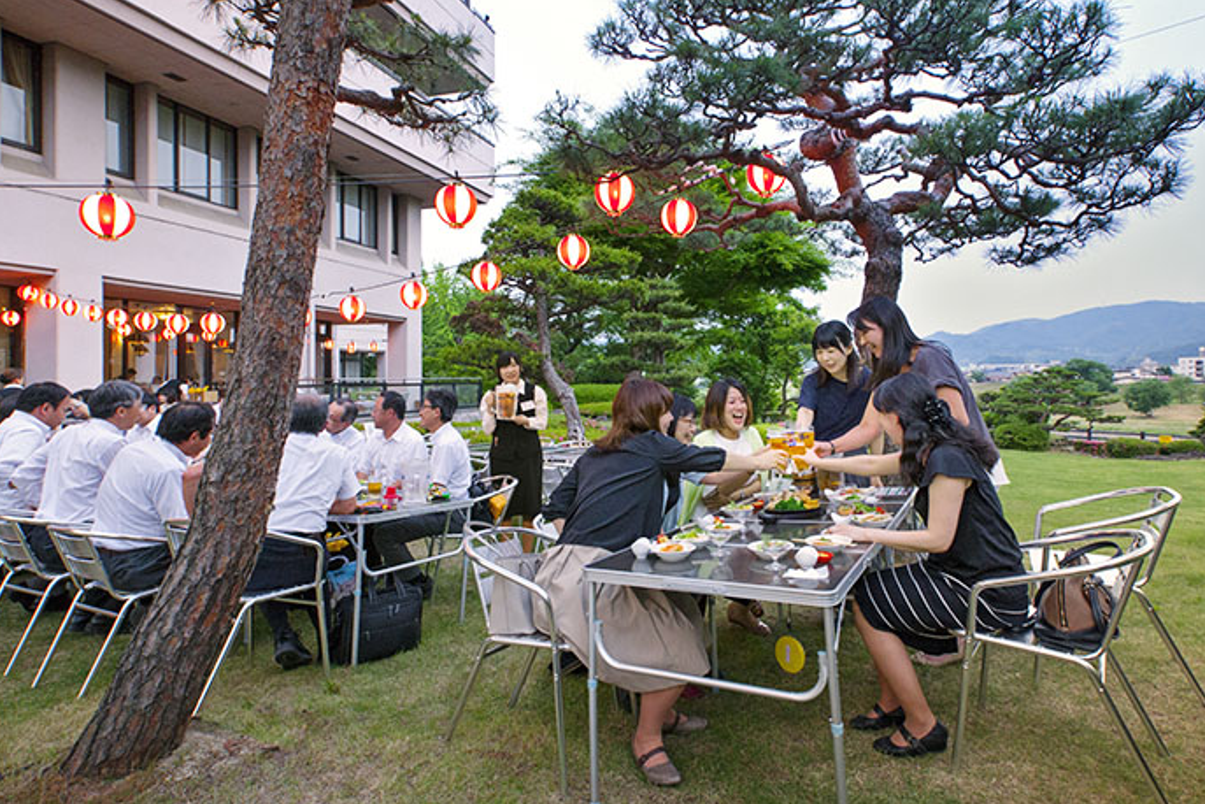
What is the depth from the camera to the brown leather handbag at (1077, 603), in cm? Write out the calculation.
Edges: (1091, 542), (1091, 652)
True size parallel to the image plane ~ 36.0 cm
Size in pixels = 652 - 542 = 110 px
Focal length ~ 730 px
Depth = focal length * true size / size in pixels = 730 * 36.0 / 110 = 238.9 cm
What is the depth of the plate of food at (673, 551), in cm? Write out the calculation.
Edges: (650, 549), (695, 549)
True size parallel to the image plane ~ 14.7 cm
Size in pixels = 695 - 650 = 45 px
Depth = focal length * true size / size in pixels = 730 * 14.7 / 45 = 238.5 cm
